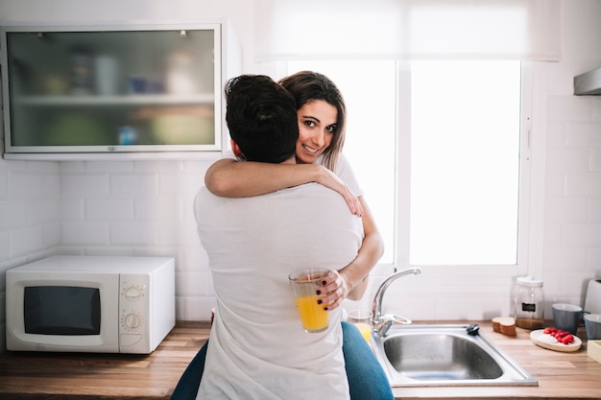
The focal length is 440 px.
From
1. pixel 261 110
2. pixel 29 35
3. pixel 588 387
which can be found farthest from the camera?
pixel 29 35

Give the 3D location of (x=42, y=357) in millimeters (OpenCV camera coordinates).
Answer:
(-979, 598, 1673)

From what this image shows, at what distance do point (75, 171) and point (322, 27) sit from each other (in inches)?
52.0

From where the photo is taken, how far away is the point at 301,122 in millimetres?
1385

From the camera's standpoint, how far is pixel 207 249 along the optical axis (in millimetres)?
965

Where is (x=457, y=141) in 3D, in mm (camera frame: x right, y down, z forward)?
(763, -285, 2141)

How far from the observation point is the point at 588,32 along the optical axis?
2.03 m

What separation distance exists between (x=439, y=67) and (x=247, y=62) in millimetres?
914

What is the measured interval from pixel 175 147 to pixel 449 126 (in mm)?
1293

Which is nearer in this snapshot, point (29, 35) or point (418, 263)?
point (29, 35)

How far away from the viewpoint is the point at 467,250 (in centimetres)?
218

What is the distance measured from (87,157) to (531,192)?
196 centimetres

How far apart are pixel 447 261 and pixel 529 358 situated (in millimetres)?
600

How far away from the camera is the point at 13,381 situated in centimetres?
147

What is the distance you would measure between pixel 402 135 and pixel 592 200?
3.07ft

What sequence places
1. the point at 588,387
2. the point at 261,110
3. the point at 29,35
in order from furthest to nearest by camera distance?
the point at 29,35, the point at 588,387, the point at 261,110

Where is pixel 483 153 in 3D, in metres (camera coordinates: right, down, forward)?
(0.89, -0.22, 2.15)

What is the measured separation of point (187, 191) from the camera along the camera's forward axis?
2061 millimetres

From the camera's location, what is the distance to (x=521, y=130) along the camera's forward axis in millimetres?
2076

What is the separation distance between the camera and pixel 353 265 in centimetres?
107

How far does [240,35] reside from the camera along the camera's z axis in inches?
80.1

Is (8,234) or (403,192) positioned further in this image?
(403,192)
